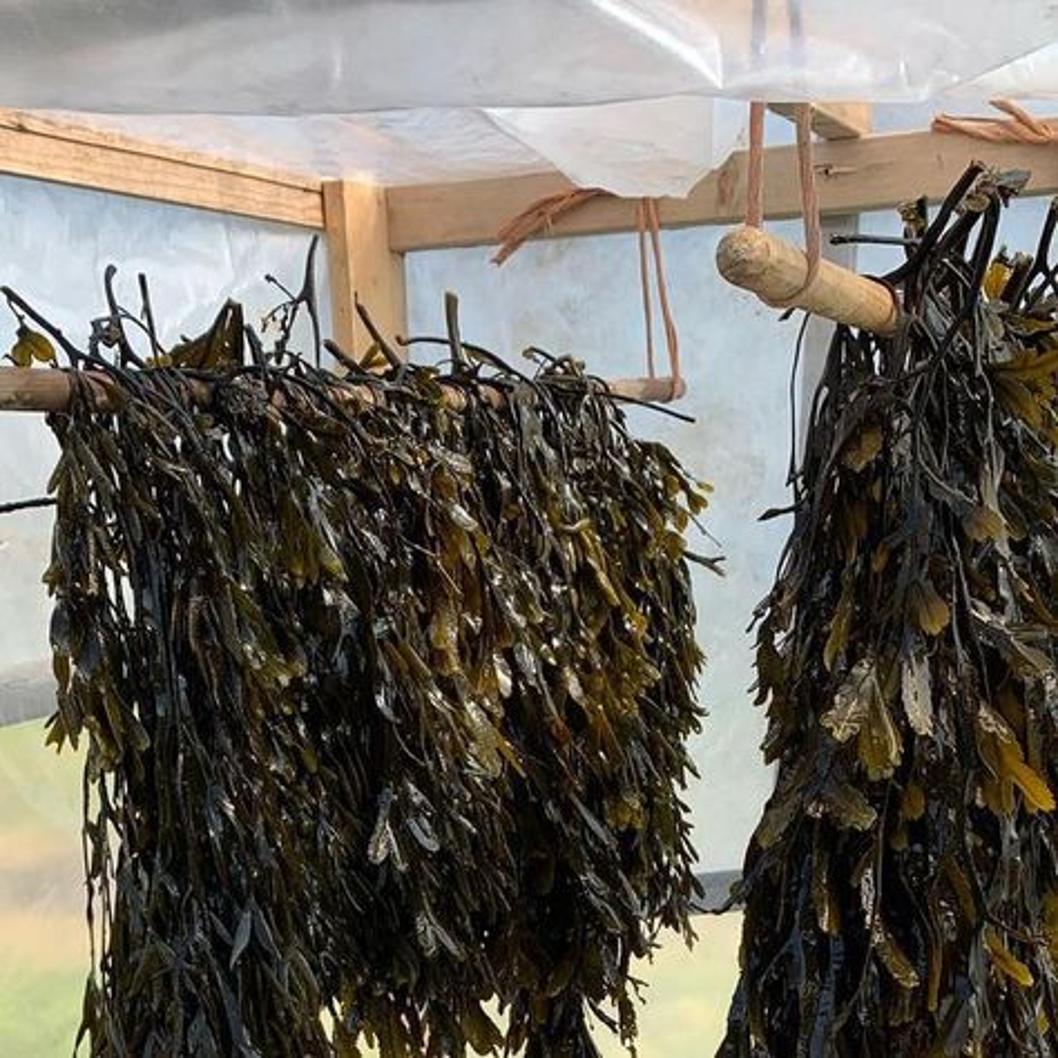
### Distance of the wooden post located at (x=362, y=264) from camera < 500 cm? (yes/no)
Yes.

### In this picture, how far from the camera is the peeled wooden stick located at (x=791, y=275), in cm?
Around 120.6 cm.

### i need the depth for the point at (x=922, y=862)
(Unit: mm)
Around 1290 mm.

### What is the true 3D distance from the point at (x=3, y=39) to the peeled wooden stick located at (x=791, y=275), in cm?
Around 49.2 cm.

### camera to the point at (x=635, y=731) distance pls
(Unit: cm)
Around 180.0 cm.

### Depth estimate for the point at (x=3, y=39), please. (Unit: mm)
Around 1281 mm.

